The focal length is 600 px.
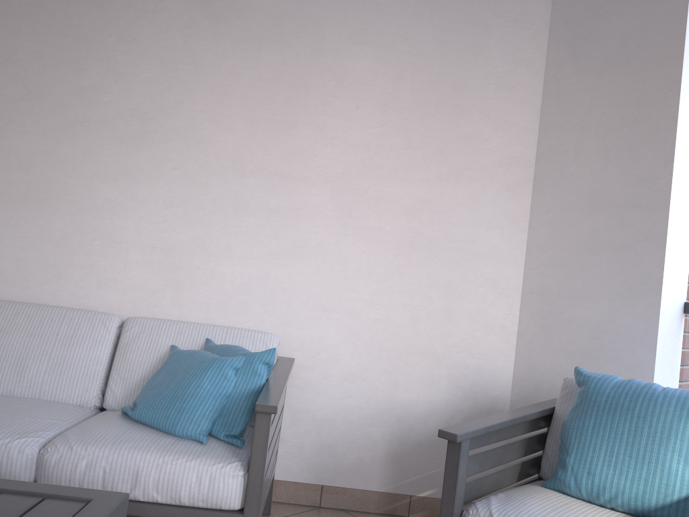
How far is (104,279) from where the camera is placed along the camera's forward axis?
8.85 ft

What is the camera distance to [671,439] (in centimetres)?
175

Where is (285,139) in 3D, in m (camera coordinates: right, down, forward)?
(-0.27, -0.55, 2.75)

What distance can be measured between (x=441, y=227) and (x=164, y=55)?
1.50 metres

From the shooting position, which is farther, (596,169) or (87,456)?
(596,169)

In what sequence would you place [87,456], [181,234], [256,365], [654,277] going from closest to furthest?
[87,456]
[256,365]
[654,277]
[181,234]

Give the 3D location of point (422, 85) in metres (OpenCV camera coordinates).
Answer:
(0.36, -0.80, 2.77)

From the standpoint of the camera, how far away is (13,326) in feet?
8.01

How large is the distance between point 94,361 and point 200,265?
1.98ft

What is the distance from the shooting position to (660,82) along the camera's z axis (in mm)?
2432

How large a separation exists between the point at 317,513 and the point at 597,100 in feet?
7.13

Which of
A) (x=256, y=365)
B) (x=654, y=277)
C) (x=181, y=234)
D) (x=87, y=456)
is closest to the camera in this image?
(x=87, y=456)

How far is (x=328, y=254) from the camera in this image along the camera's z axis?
2726mm

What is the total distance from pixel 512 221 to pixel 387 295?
0.67m

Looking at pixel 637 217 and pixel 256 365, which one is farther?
pixel 637 217

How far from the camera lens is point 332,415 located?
2691 mm

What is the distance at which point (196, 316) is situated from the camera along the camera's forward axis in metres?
2.70

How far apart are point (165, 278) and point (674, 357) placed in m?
2.23

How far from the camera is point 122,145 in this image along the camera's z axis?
2728mm

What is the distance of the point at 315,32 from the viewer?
277 cm

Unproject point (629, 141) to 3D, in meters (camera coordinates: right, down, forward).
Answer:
(1.19, -0.49, 2.49)

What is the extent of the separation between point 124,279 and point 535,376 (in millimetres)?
1890

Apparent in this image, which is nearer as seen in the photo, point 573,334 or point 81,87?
point 573,334
